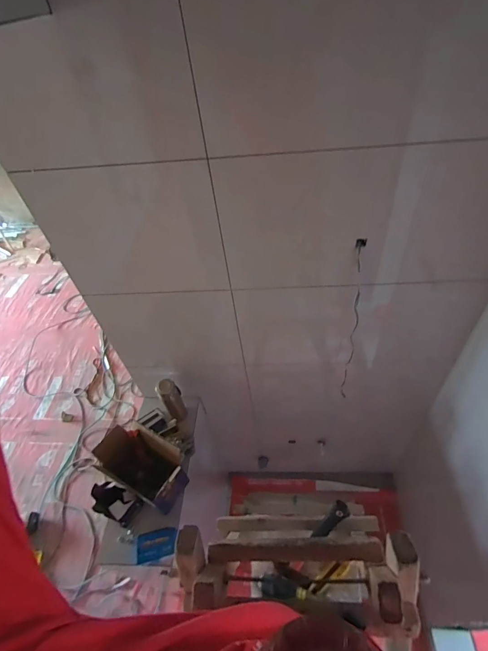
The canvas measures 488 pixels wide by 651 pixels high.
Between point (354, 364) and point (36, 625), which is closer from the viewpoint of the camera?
point (36, 625)

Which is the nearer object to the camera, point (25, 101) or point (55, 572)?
point (25, 101)

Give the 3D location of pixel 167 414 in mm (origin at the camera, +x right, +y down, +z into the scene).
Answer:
(-315, 363, 1436)

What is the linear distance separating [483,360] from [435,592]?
1162 mm

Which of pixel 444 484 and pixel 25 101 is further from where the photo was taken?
pixel 444 484

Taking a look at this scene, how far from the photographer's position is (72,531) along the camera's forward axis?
1.971 metres

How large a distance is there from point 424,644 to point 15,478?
7.762 ft

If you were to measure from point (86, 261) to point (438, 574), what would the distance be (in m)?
1.924

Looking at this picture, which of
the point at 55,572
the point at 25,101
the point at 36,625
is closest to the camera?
the point at 36,625

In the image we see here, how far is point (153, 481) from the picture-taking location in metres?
1.238

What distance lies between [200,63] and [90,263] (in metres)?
0.706

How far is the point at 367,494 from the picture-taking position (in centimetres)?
192.0

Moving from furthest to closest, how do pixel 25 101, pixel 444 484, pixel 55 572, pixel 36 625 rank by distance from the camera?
pixel 55 572, pixel 444 484, pixel 25 101, pixel 36 625

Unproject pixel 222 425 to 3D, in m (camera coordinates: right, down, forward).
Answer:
(-0.119, 0.562, 1.964)

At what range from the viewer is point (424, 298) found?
155.0 centimetres

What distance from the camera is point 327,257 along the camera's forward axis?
194.5 centimetres

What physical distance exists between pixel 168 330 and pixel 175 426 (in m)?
0.409

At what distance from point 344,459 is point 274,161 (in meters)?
1.661

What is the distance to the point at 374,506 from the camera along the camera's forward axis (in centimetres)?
194.7

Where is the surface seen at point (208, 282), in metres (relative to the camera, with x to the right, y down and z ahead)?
(-0.170, -0.207, 1.619)

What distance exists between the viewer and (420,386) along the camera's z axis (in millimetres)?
1593

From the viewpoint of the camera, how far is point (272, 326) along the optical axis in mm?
1907

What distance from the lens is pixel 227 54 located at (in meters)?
0.690
